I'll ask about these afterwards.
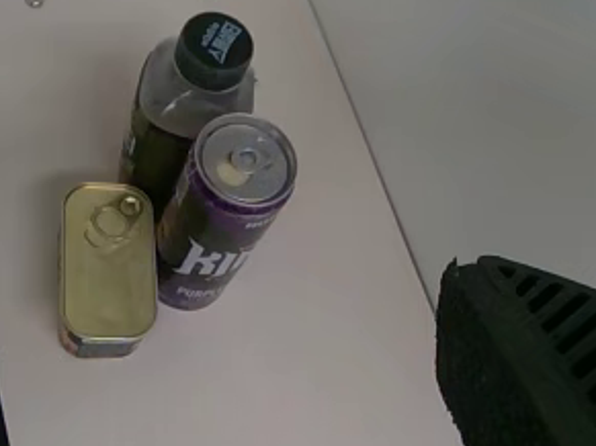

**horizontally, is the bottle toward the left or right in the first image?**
Left

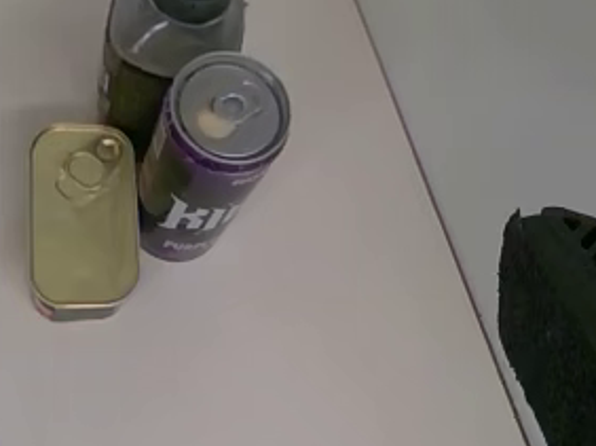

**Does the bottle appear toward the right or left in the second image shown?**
Left

